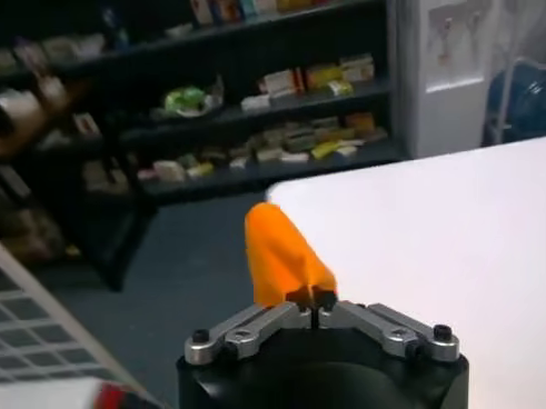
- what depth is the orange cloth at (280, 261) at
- ~0.26 m.
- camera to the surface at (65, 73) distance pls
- ~1.70 m.
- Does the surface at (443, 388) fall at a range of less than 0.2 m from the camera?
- Yes.
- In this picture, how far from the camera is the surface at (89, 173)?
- ~2.19 m.
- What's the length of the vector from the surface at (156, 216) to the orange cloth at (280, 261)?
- ~1.91 m.
